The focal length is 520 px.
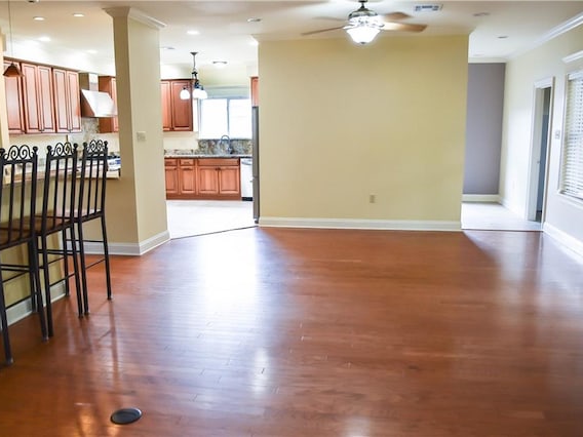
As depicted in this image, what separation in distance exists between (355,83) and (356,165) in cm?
109

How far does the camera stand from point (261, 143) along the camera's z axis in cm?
717

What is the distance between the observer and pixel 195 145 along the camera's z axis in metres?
10.5

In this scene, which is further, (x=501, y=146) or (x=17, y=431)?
(x=501, y=146)

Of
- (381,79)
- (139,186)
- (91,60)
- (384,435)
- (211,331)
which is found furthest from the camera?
(91,60)

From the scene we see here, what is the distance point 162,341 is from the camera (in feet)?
11.1

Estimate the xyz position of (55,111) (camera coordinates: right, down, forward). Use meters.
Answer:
(-3.40, -1.55, 7.44)

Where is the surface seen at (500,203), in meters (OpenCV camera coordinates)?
(3.74, -0.27, 9.28)

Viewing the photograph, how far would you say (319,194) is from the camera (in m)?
7.19

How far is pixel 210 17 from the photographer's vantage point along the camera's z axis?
5.58m

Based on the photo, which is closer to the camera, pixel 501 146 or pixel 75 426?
pixel 75 426

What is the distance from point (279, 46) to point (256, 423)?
217 inches

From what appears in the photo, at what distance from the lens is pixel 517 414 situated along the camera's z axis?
2.51 m

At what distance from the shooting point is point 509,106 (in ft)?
28.9

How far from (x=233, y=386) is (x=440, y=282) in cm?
253

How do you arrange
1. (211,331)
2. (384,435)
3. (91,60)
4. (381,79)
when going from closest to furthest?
1. (384,435)
2. (211,331)
3. (381,79)
4. (91,60)

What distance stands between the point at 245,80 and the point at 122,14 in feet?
17.2

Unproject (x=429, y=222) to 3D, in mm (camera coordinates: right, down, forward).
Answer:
(1873, 49, 7035)

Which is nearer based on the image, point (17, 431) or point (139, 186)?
point (17, 431)

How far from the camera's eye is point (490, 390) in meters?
2.75

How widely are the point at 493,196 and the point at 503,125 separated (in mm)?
1281

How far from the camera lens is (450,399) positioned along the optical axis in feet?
8.72

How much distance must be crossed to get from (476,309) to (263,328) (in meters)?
1.65
